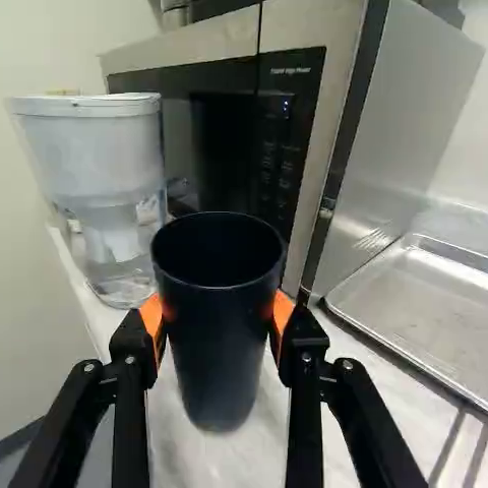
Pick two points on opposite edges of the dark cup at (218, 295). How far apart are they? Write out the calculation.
Real size ≈ 17.0 cm
Edges: (218, 212), (218, 430)
Apparent size = 430 - 212 = 218 px
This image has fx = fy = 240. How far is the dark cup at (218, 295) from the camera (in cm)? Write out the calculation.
Distance from the camera = focal length * real size / apparent size = 240 * 17.0 / 218 = 18.7 cm
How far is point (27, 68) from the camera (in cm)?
49.2
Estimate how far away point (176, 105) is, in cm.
32.2
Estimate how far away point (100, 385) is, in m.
0.114
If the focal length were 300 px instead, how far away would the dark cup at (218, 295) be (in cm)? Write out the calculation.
Distance from the camera = focal length * real size / apparent size = 300 * 17.0 / 218 = 23.4 cm
